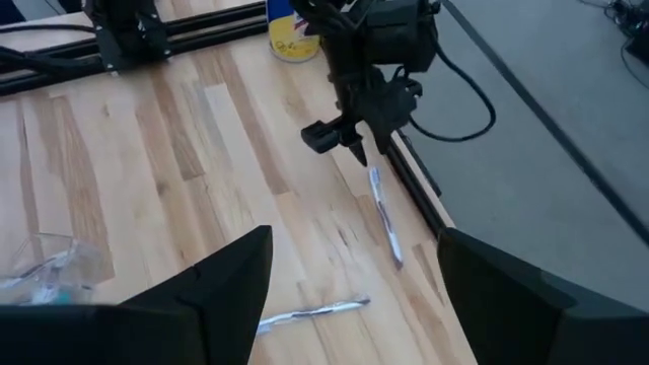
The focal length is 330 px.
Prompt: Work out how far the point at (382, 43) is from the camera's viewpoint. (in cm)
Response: Maybe 36.6 cm.

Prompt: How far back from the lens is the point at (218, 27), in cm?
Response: I'd say 70.6 cm.

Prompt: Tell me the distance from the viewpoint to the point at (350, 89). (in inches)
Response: Close to 16.3 in.

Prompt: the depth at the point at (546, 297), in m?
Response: Its depth is about 0.062 m.

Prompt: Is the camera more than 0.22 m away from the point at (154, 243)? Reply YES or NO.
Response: YES

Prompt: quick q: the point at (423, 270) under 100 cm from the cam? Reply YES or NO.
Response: YES

